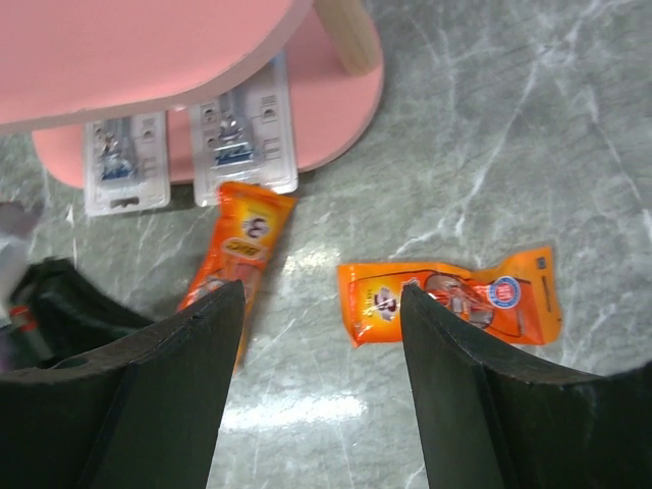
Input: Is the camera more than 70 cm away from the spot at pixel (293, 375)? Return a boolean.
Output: False
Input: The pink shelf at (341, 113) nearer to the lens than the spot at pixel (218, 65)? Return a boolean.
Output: False
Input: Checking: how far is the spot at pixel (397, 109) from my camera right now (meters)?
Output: 0.367
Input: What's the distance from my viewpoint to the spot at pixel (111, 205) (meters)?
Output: 0.409
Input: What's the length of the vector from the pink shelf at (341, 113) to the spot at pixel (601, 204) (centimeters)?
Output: 22.6
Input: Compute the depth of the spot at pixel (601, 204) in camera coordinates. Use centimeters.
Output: 31.8
